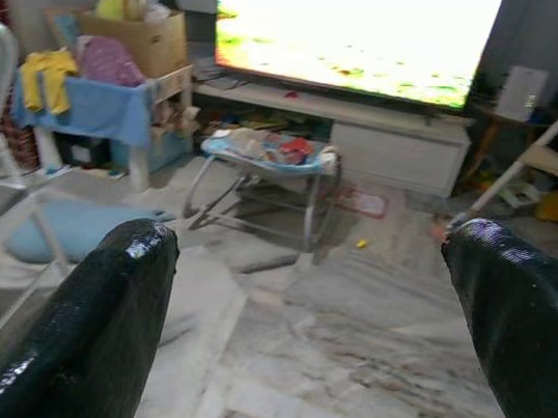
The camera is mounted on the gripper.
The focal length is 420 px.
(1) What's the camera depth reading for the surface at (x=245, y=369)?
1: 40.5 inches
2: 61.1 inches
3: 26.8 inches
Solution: 1
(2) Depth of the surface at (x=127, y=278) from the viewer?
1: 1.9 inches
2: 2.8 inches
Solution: 2
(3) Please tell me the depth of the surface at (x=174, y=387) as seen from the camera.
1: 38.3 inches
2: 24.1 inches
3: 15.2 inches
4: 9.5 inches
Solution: 1
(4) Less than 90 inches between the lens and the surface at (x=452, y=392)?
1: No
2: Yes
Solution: 2
